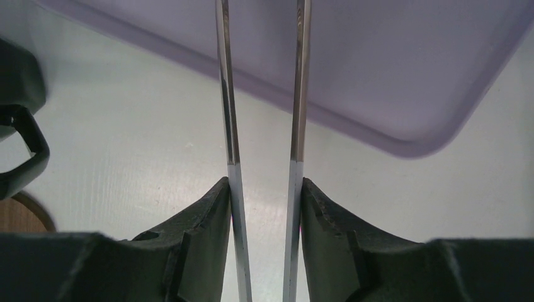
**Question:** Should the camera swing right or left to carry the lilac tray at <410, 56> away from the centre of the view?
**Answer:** left

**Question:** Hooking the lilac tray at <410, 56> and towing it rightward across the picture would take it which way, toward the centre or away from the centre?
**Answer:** away from the centre

